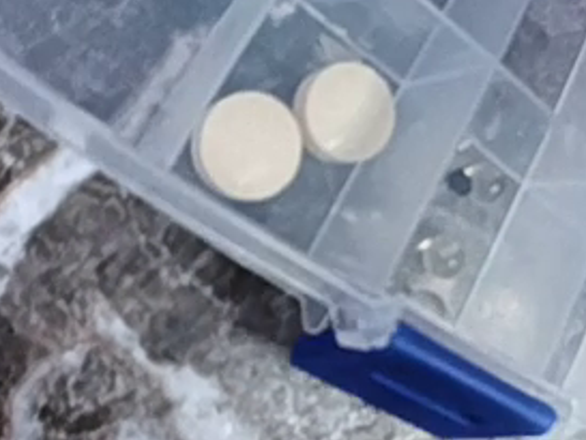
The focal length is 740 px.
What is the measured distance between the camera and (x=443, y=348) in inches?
2.80

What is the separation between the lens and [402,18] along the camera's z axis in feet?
0.306

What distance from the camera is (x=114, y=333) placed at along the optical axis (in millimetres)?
83

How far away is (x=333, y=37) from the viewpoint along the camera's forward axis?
91 mm

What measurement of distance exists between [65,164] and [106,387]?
1.01 inches

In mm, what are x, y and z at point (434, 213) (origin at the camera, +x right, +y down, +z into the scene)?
(19, -1, 99)

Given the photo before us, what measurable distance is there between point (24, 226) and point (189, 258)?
2.0 cm

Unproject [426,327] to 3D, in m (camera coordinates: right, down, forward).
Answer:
(0.013, 0.010, 0.070)

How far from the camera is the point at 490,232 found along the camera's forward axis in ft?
0.341

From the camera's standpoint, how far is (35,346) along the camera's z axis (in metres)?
0.079

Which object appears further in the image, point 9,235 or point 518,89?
point 518,89

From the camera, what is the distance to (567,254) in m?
0.110

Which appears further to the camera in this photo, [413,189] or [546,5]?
[546,5]

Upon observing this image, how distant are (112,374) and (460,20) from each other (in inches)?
2.43

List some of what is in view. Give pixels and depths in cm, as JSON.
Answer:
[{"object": "blue latch", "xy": [428, 378], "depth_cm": 7.2}]

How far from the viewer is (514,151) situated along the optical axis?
10.5cm

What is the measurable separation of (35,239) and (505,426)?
5.6cm
